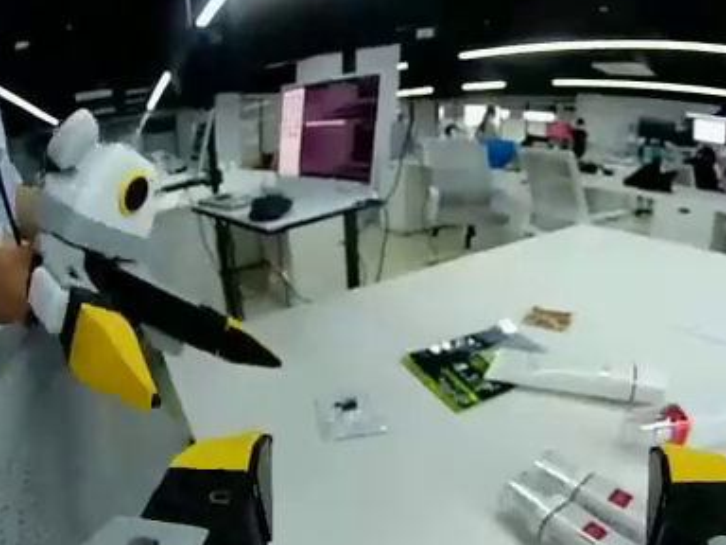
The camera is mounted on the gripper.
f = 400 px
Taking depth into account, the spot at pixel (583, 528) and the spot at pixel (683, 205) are 2.321 m apart.
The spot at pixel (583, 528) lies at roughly 0.176 m from the camera.
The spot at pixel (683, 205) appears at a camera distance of 1.706 m.
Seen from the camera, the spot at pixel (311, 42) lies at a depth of 0.708 m.
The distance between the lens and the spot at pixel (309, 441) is 0.325 m.
